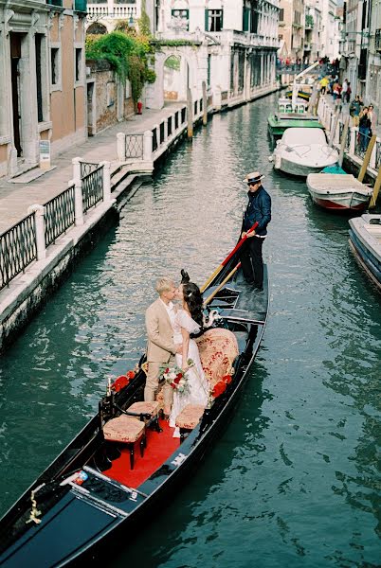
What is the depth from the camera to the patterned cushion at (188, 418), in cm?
598.0
